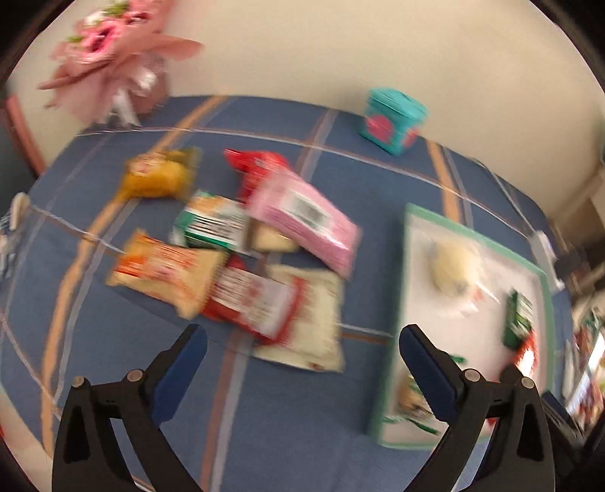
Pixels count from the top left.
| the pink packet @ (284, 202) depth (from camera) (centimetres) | 16.5 |
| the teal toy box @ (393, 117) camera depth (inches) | 10.3 |
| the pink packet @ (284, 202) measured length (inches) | 3.9 |
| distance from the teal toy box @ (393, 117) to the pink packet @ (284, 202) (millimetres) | 234 |
